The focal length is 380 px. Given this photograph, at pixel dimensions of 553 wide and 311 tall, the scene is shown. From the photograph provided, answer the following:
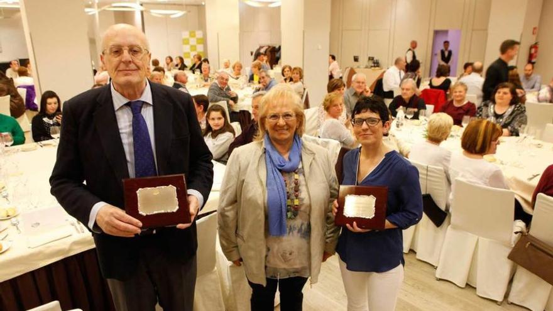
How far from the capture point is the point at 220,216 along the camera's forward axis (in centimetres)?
196

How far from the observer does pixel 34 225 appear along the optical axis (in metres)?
2.32

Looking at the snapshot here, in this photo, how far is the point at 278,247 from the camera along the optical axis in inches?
77.2

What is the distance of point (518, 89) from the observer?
548 centimetres

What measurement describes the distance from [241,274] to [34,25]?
5.44 metres

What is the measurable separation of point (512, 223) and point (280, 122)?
2099 millimetres

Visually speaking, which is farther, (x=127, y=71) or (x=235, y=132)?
(x=235, y=132)

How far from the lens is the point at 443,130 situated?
330cm

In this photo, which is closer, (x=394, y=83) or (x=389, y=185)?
(x=389, y=185)

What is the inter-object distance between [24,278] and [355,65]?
13.6 m

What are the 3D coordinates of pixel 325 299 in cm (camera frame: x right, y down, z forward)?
(40, 116, 310)

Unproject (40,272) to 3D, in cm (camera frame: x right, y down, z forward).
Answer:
(-135, 67, 220)

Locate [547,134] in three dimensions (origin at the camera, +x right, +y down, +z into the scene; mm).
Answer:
(3260, -250, 4637)

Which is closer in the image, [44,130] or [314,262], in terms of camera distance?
[314,262]

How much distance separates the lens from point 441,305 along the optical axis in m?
3.03

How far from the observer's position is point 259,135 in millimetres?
2025

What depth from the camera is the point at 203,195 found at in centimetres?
165

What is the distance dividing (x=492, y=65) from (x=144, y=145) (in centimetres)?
537

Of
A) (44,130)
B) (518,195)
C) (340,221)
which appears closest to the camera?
(340,221)

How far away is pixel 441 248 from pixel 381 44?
452 inches

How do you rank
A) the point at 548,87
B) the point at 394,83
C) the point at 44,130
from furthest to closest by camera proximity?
the point at 394,83
the point at 548,87
the point at 44,130

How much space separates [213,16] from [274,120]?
1272cm

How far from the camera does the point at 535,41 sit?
33.2 ft
